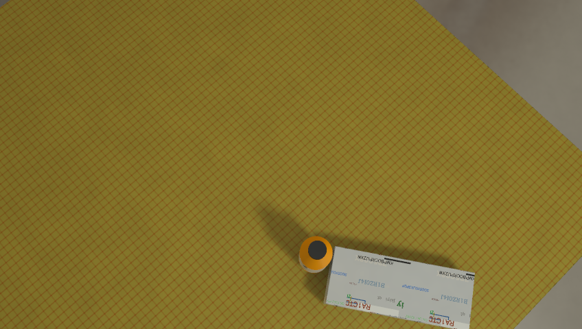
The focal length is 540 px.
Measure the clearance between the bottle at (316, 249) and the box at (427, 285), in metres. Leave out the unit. 0.005
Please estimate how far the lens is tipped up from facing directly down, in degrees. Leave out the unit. 15
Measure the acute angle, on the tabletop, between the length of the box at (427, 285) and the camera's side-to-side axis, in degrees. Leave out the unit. 11
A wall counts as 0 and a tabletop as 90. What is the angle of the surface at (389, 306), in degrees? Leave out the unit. 90
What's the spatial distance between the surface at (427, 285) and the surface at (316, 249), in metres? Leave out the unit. 0.225
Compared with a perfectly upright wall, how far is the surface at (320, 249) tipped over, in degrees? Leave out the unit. 90
